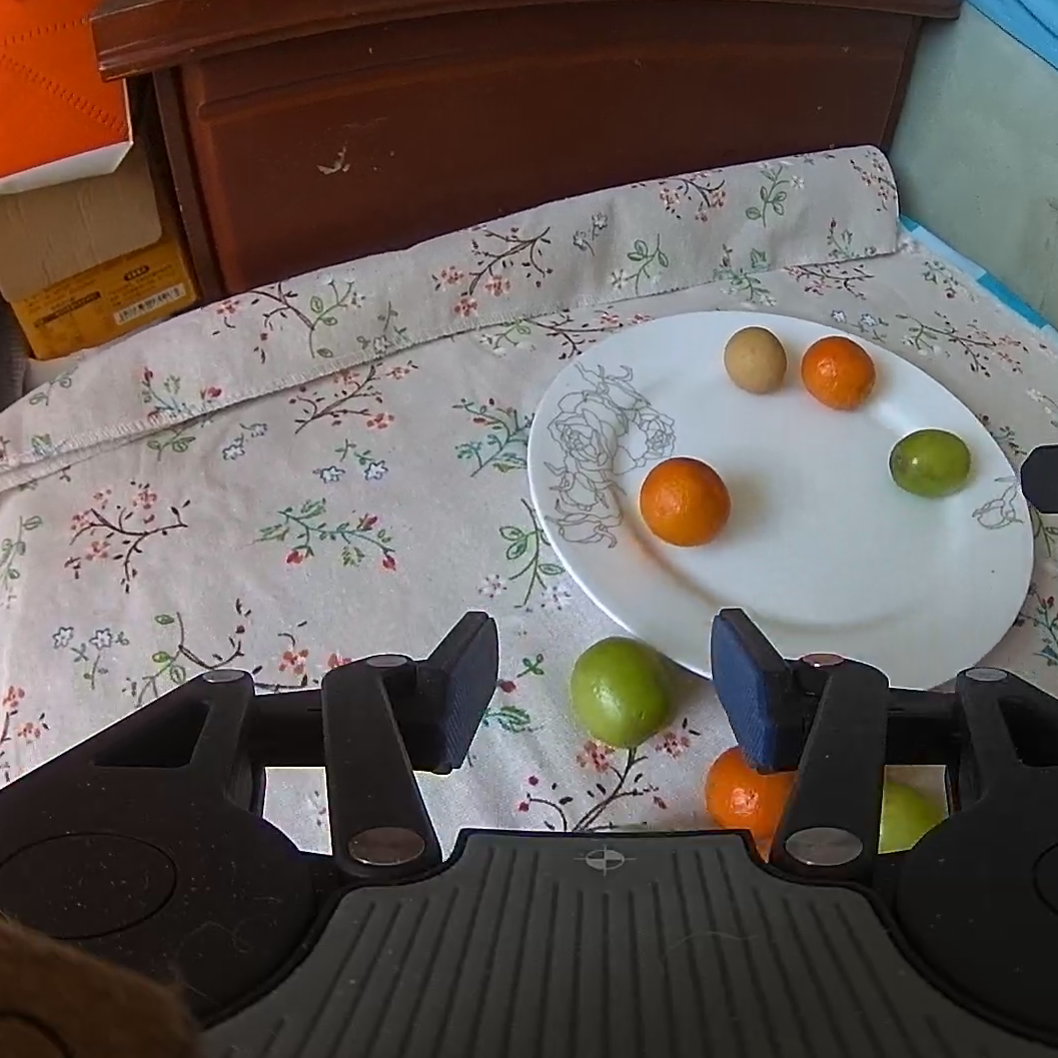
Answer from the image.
Query: If the picture were flipped upside down, would the small orange seen at <682, 495> be above the green fruit seen at <620, 685>?
Options: no | yes
Result: no
Query: Which way, right or left, should the floral cloth seen at <286, 481> be pushed, as seen from the camera, to bring it to the middle of the picture?
Options: left | right
Result: right
Query: If objects in the photo were listed from top to bottom, which of the green fruit seen at <620, 685> or the small orange seen at <682, 495> would come earlier?
Options: the small orange | the green fruit
Result: the small orange
